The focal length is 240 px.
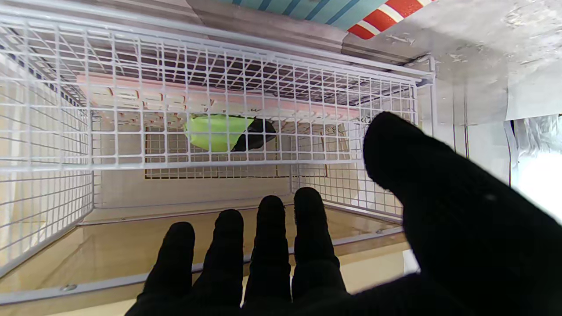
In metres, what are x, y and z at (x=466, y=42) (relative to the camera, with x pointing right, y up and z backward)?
(0.160, 0.097, -0.195)

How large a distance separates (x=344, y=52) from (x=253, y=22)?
0.277ft

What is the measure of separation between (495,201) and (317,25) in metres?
0.15

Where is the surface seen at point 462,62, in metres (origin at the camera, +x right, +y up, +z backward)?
(0.185, 0.095, -0.230)

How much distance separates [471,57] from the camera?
223 mm

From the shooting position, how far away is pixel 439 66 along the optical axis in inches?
9.41

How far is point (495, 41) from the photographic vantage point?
19.4 centimetres

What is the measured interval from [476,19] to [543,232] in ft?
0.61

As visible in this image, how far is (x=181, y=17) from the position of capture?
0.506 ft

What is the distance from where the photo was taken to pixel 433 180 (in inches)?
2.29

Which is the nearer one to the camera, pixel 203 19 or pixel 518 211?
pixel 518 211

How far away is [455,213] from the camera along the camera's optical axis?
0.05 m

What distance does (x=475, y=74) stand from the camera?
265mm

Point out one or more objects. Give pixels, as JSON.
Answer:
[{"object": "keyboard", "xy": [219, 103]}]

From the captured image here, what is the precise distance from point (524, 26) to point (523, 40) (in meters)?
0.03

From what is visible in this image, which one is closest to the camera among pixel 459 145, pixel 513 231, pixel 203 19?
pixel 513 231

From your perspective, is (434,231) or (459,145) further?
(459,145)

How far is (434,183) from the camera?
5.8 centimetres
